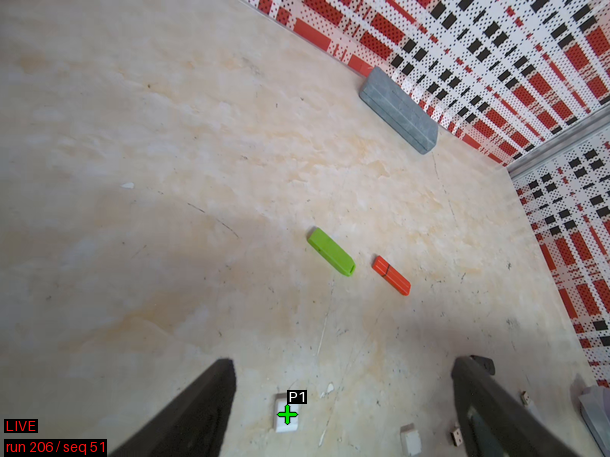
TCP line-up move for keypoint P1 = 41 millimeters left, 115 millimeters down
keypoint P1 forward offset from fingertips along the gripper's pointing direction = 49 millimeters
